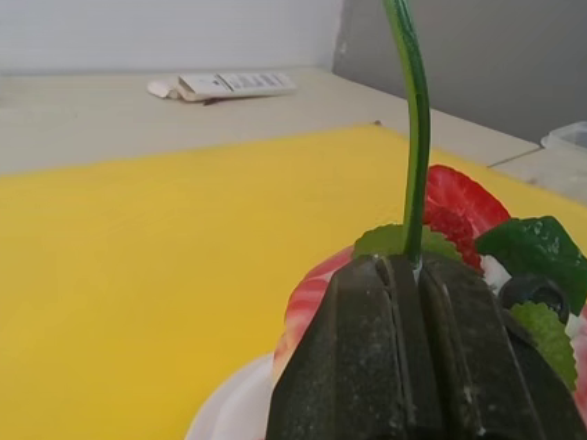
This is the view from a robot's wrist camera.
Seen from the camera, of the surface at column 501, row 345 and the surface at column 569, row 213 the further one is the surface at column 569, row 213.
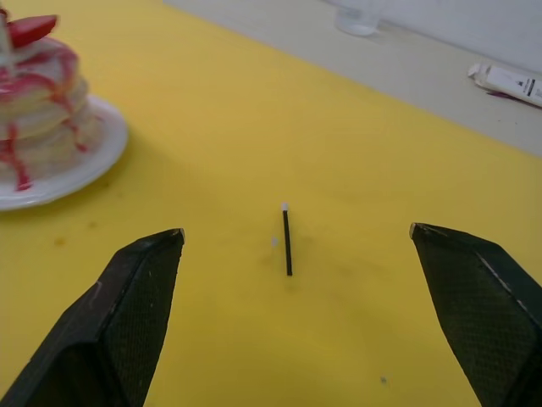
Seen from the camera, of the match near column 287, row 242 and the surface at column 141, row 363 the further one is the match near column 287, row 242.
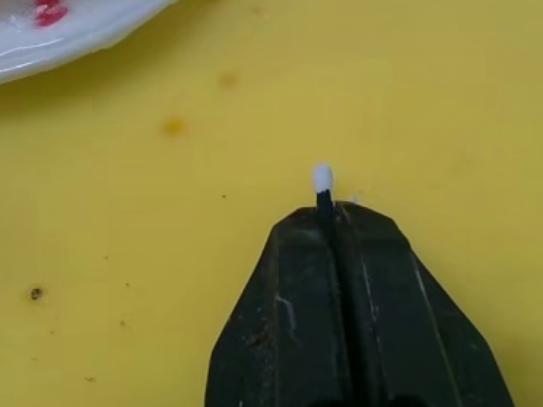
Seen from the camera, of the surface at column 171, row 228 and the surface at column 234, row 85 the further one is the surface at column 234, row 85.
